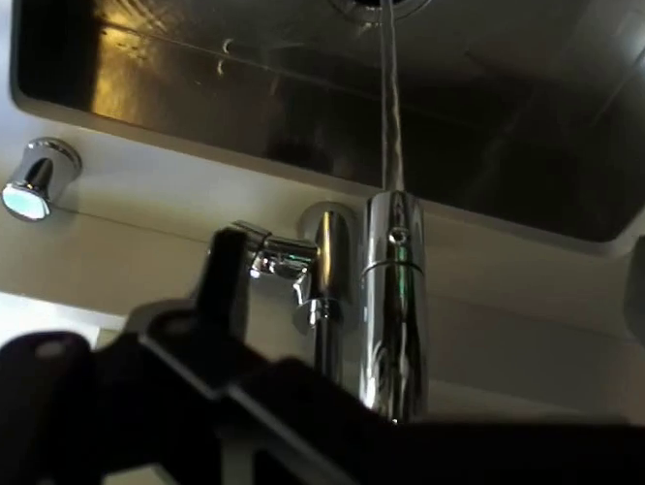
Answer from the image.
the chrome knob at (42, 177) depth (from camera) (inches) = 22.0
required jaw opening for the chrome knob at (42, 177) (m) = 0.039
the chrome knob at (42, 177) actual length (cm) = 7.1
